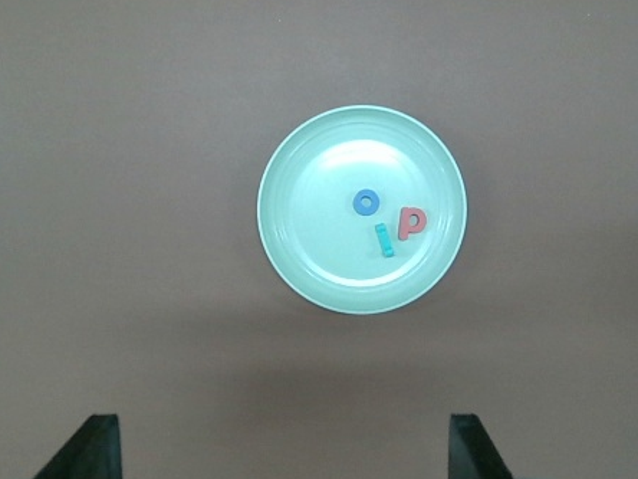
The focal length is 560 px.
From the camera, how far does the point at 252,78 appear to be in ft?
1.769

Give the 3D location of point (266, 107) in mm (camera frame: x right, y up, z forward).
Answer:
(-51, 130, 542)

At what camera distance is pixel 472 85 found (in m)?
0.538

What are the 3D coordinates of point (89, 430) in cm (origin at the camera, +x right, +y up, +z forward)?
(-5.7, -4.8, 14.1)

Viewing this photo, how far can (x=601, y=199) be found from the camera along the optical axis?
547 millimetres

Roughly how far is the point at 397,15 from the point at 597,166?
9.71 inches

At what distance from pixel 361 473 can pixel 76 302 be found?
0.336 m

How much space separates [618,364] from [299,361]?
32.2 cm

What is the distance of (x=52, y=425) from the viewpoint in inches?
22.66

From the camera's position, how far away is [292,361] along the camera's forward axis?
1.857ft

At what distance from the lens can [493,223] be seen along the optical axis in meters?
0.550

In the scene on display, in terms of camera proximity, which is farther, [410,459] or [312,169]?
[410,459]

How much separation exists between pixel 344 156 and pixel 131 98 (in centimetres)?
21.7

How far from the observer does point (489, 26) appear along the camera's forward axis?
1.745 ft

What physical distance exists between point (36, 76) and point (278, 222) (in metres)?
0.279

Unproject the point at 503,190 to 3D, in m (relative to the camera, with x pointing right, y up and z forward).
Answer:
(0.182, 0.049, 0.547)

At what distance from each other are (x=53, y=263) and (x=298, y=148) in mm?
272

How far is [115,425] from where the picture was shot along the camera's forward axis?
0.511ft

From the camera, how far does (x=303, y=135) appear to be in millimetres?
525

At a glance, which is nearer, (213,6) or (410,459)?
(213,6)
